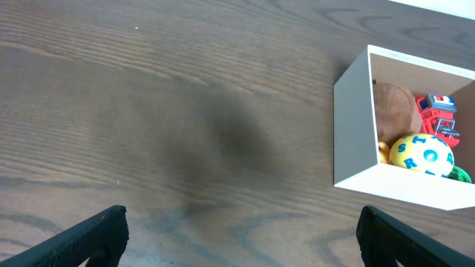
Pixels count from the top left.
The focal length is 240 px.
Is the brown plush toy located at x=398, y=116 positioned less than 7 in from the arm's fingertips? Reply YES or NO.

NO

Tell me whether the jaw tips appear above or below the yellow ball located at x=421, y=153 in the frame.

Below.

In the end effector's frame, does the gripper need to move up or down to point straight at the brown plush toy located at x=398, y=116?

Down.

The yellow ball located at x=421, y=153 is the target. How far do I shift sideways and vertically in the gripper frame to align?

Right: 214 mm, down: 71 mm.

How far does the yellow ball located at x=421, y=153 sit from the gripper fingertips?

283 mm.

